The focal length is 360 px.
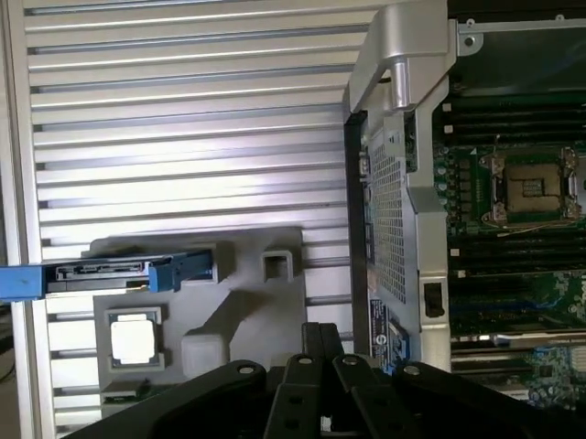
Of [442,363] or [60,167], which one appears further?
[60,167]

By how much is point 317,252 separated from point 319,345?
0.244 metres

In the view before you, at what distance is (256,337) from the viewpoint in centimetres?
36.8

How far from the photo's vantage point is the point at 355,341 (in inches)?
14.03

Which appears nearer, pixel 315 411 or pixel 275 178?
pixel 315 411

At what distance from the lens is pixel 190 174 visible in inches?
14.56

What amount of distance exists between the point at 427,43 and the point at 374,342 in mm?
266

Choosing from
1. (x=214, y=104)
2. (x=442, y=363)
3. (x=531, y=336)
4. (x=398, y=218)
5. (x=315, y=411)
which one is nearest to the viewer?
(x=315, y=411)

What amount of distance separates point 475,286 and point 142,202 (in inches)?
13.64

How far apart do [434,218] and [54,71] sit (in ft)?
1.319

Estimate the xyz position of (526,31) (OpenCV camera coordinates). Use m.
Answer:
(0.133, -0.110, 0.204)

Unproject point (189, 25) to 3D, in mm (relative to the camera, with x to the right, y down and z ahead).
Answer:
(-106, -204, 367)

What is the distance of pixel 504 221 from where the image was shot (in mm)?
349

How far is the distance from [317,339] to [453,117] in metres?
0.292

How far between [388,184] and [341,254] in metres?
0.131

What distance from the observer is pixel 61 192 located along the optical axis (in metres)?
0.374

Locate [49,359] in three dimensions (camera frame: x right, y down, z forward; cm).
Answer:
(-25.6, 14.4, 37.5)

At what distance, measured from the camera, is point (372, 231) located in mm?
321

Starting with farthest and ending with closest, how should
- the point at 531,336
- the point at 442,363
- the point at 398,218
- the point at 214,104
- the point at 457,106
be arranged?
1. the point at 214,104
2. the point at 457,106
3. the point at 531,336
4. the point at 398,218
5. the point at 442,363

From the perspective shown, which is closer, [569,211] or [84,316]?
[569,211]

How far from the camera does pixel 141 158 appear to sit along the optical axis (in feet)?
1.215

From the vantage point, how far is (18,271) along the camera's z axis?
213mm

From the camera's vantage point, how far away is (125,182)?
37.1 centimetres
